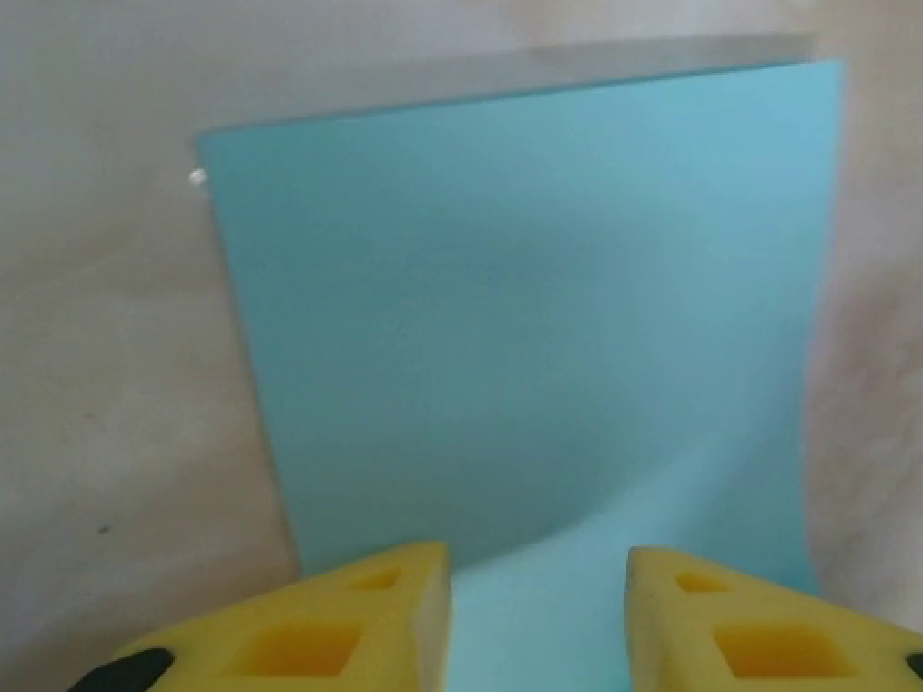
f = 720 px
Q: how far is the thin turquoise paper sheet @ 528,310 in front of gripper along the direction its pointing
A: About 1.8 centimeters
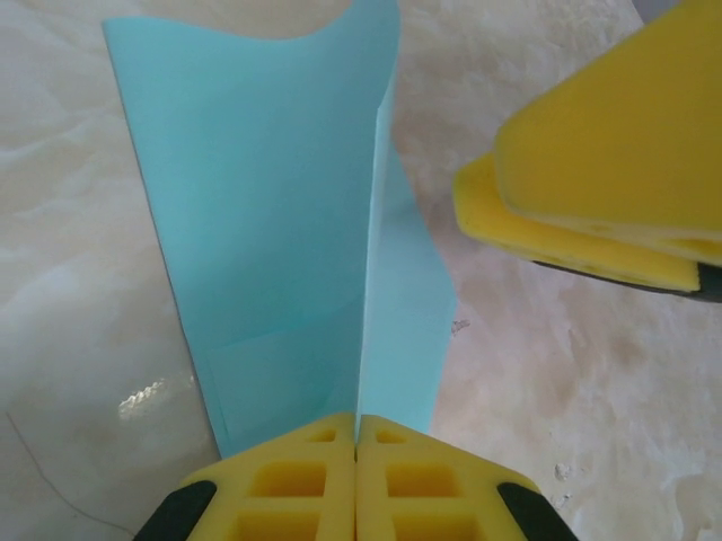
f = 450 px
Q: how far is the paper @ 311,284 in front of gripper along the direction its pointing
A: About 5.0 centimeters
